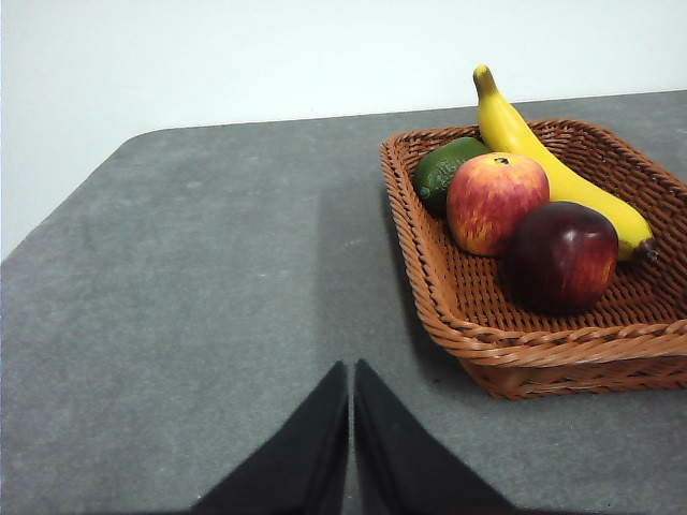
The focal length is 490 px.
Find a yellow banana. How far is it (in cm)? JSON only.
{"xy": [573, 187], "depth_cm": 35.4}
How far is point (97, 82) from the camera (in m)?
0.656
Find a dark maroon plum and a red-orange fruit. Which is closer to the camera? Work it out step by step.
Dark maroon plum: pixel (563, 256), depth ≈ 26.7 cm
Red-orange fruit: pixel (496, 200), depth ≈ 31.8 cm
Comparison: 26.7 < 31.8
Answer: dark maroon plum
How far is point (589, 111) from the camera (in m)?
0.670
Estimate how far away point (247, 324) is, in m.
0.322
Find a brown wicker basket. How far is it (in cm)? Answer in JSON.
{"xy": [505, 346], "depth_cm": 21.3}
